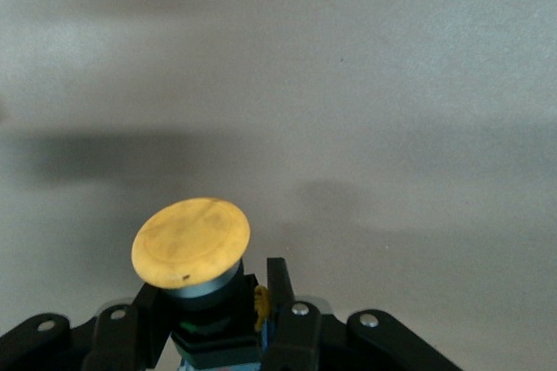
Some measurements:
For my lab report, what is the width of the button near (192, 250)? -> about 3.9cm
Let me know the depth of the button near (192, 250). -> about 12.1cm
